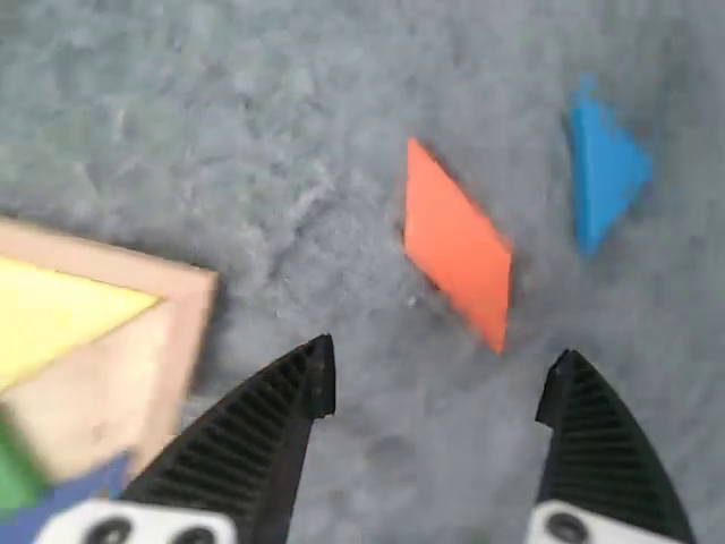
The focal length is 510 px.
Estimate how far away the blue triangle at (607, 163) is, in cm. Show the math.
True size ≈ 2.8 cm
Endpoints: (572, 166), (650, 161)
Size in the image = √((650 - 572)² + (166 - 161)²) = 78 px
Distance = focal length × true size / size in the image = 510 × 2.8 / 78 = 18.3 cm
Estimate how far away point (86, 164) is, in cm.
16.3
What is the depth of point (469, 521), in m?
0.193
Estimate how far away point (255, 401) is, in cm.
10.3
